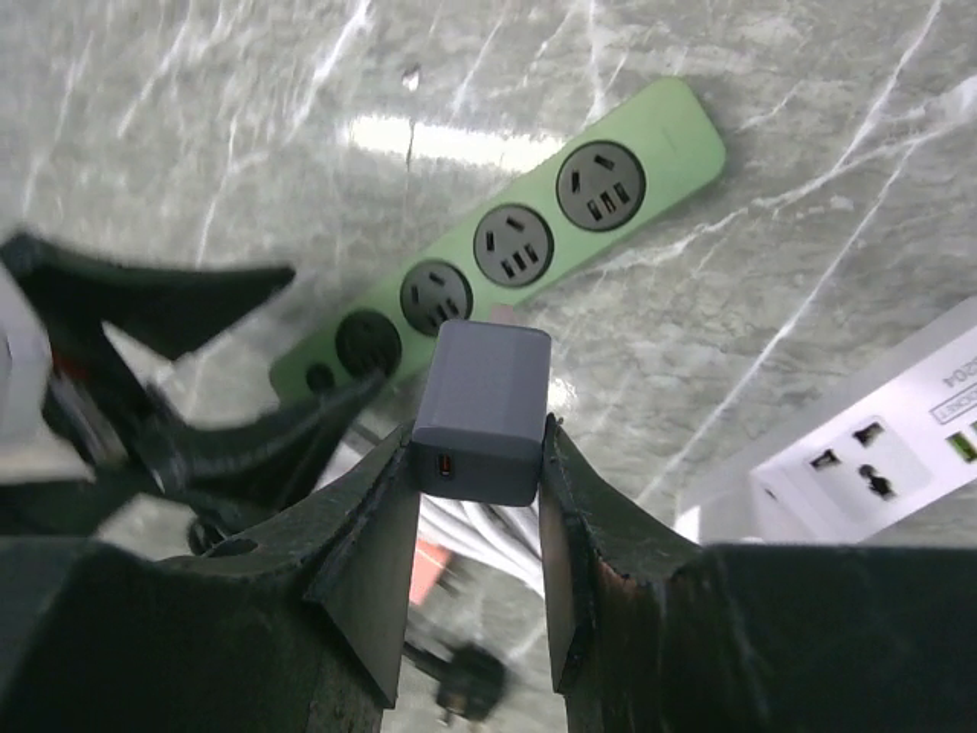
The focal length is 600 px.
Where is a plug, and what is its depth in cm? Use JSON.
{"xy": [477, 442], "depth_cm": 12.8}
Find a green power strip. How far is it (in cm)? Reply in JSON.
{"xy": [666, 130], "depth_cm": 23.3}
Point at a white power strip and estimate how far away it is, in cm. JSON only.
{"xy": [883, 446], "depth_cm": 23.2}
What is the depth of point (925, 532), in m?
0.262
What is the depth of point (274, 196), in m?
0.331
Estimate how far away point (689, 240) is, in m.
0.267
